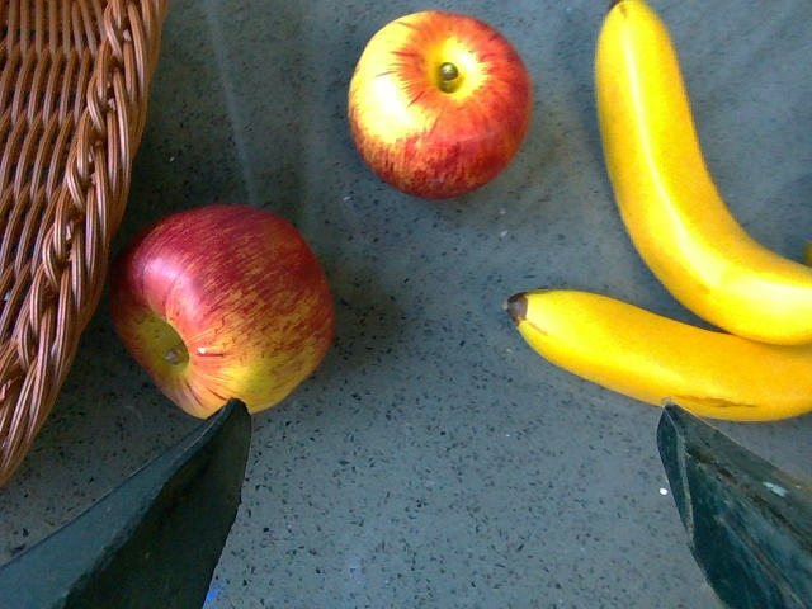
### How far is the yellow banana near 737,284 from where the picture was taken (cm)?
~21.4 centimetres

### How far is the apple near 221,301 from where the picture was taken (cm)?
~14.5 centimetres

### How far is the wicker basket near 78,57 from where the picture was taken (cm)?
~21.8 centimetres

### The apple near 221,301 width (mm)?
~70 millimetres

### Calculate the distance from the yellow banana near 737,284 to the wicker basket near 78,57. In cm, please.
~30.1 centimetres

